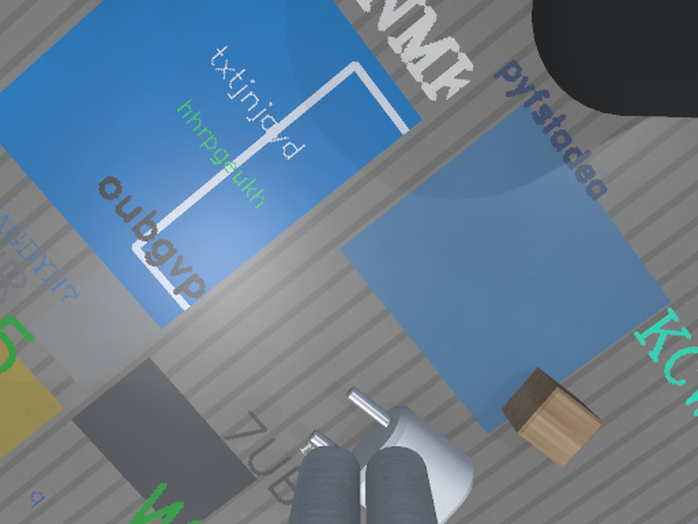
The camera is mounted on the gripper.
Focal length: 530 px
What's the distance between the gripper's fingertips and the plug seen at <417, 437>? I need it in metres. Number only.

0.050

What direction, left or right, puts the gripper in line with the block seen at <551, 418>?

right

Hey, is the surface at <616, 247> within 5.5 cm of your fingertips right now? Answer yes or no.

no

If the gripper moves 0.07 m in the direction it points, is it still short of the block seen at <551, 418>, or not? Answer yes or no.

no

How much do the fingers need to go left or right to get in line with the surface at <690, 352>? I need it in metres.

right 0.111

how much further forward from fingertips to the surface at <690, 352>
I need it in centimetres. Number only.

6.7

